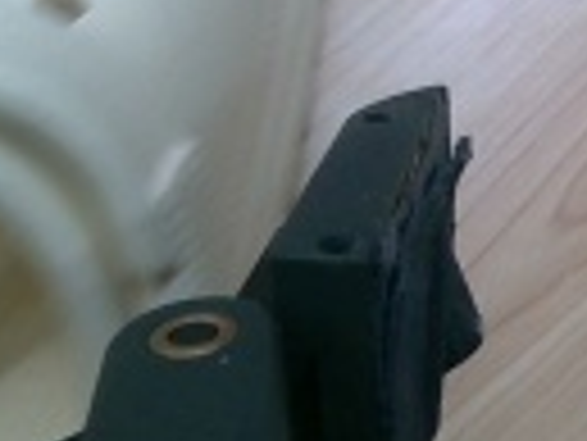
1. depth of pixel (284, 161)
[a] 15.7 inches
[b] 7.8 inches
[b] 7.8 inches
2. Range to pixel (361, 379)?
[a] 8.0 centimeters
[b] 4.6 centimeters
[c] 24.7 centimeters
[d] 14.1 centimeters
[a] 8.0 centimeters
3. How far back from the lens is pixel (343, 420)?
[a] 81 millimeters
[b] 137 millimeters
[a] 81 millimeters
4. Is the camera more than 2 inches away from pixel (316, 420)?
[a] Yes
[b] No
[a] Yes
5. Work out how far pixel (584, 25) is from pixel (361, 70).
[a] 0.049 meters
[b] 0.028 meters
[a] 0.049 meters
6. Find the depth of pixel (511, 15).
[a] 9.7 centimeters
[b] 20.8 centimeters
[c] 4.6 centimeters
[b] 20.8 centimeters
